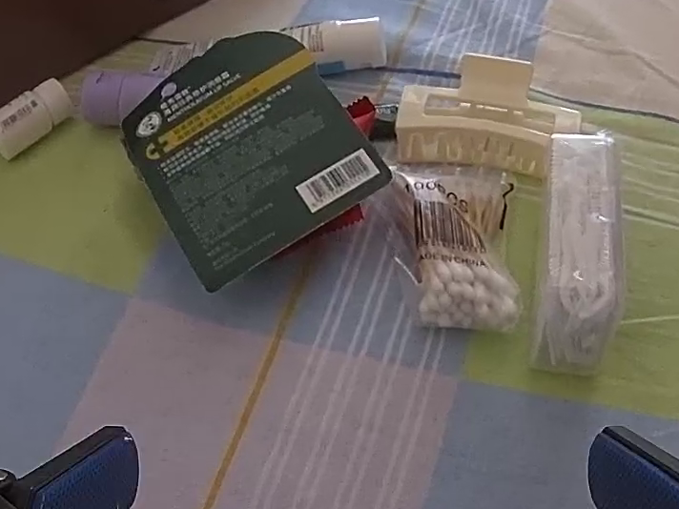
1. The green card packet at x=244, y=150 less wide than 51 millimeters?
no
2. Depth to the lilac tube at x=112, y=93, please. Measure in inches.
13.8 inches
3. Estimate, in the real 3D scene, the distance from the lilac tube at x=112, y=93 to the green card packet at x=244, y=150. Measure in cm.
10.5 centimeters
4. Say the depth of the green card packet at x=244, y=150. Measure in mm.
298 millimeters
